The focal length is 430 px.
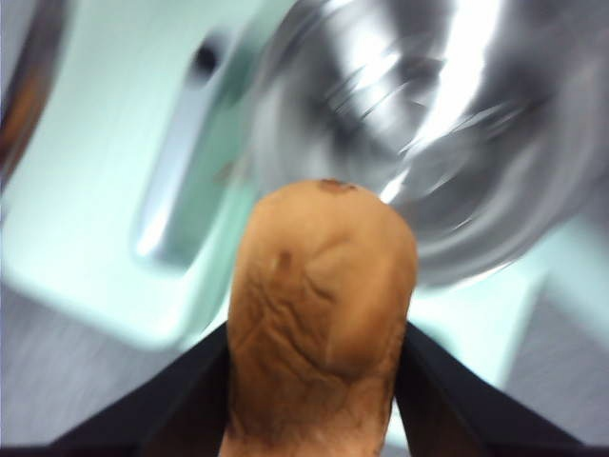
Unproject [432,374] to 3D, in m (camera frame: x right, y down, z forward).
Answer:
(0.024, 0.030, 0.087)

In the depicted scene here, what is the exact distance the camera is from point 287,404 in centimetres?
8.9

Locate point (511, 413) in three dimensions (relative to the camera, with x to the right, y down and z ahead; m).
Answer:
(0.034, 0.032, 0.073)

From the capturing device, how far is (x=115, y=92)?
280 mm

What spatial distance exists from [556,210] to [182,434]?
16.2 cm

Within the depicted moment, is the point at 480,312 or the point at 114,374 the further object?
the point at 114,374

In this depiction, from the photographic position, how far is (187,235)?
0.836 ft

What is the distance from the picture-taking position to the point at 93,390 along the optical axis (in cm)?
37.7

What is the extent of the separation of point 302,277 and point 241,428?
0.038m

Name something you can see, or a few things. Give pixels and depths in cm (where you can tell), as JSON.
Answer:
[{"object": "blurred pot", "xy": [447, 114]}, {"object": "potato", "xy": [323, 315], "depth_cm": 8.5}]

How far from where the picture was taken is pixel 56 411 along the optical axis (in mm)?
385

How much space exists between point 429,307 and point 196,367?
0.652 ft

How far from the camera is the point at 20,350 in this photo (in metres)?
0.398

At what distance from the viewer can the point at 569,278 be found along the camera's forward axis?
0.970ft

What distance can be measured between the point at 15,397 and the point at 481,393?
1.502ft

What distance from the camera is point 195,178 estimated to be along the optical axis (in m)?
0.243

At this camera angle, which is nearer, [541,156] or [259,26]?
[541,156]

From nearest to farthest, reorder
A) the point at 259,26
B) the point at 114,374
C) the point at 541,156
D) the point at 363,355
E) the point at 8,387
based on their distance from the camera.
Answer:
the point at 363,355 → the point at 541,156 → the point at 259,26 → the point at 114,374 → the point at 8,387
